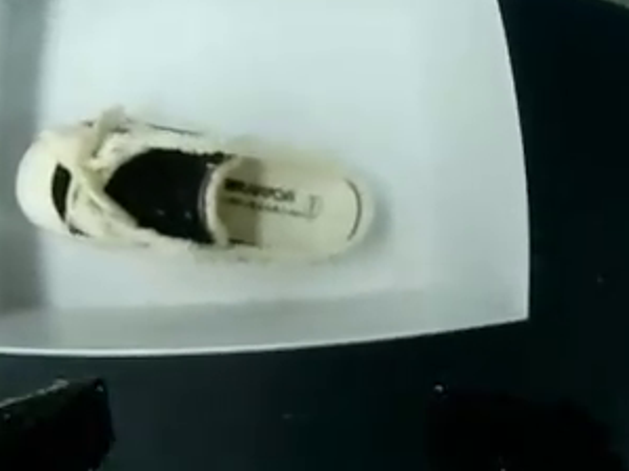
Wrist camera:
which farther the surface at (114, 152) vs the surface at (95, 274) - the surface at (95, 274)
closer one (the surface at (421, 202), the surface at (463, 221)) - the surface at (463, 221)
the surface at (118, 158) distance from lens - 25.7 cm
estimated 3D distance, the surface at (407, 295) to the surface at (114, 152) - 22.7 cm
